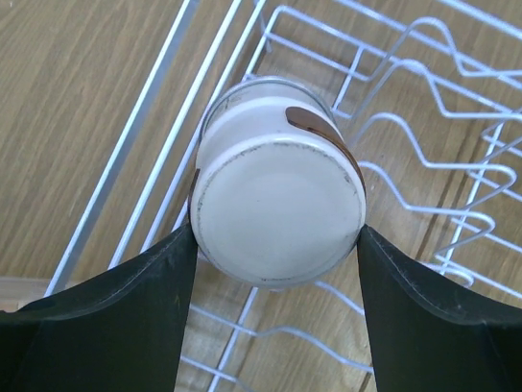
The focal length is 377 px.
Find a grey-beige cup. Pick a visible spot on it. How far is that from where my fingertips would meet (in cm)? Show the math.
Where the fingertips would meet: pixel (277, 234), depth ≈ 14.9 cm
Grey-beige cup: pixel (277, 197), depth ≈ 12.7 cm
Forward = object depth − fingertip depth = 12.7 − 14.9 = -2.2 cm
Right of the fingertips ≈ 0.1 cm
Down from the fingertips ≈ -1.5 cm
Distance = √(forward² + right² + down²) = √((-2.2)² + 0.1² + (-1.5)²) = 2.7 cm
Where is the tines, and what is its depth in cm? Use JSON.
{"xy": [418, 148], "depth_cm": 27.3}
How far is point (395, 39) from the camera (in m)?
0.274
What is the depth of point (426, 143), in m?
0.273
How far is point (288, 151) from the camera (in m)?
0.119
